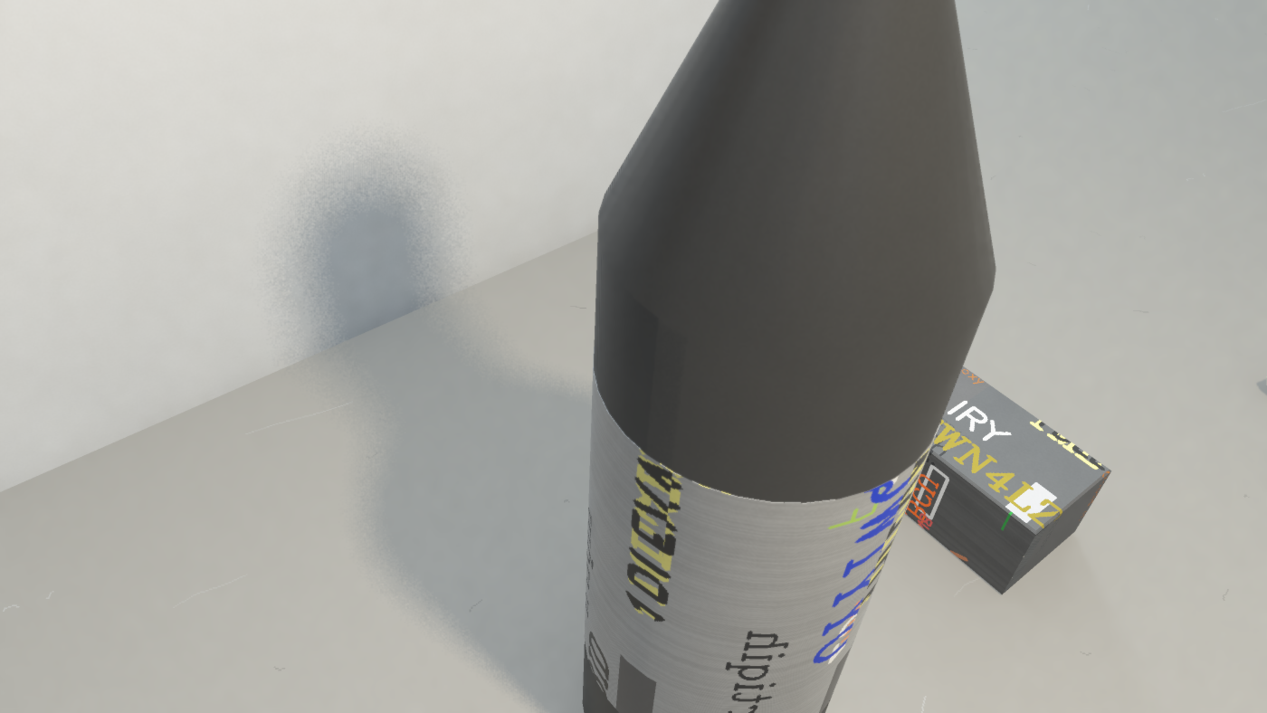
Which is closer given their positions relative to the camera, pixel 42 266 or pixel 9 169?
pixel 9 169

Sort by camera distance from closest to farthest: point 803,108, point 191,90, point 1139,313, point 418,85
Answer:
point 803,108, point 191,90, point 418,85, point 1139,313

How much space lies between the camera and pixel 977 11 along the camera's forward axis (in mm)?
711

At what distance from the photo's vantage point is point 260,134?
34.6 centimetres

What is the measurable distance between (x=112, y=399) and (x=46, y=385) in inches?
0.98

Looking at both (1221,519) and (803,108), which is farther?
(1221,519)

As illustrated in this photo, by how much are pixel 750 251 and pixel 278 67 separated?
242mm

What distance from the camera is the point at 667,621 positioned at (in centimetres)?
22.5

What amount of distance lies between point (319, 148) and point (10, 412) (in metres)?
0.14

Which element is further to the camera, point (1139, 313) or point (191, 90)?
point (1139, 313)

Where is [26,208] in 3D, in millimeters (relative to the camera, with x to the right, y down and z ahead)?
(-191, -47, 309)

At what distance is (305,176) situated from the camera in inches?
14.48

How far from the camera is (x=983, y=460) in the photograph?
0.35 m

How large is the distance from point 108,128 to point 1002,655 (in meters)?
0.34

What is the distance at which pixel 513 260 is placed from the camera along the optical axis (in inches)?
18.41

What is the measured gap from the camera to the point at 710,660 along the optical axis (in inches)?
9.00

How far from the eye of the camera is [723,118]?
0.508ft

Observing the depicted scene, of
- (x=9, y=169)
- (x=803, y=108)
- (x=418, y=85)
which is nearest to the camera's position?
(x=803, y=108)

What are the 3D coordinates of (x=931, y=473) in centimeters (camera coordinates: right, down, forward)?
(10.8, 4.2, 35.3)

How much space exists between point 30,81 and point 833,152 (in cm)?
25.6

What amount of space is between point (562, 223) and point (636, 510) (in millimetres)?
287

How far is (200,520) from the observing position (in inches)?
14.03

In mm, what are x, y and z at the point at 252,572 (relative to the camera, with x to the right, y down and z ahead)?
(-133, 75, 342)
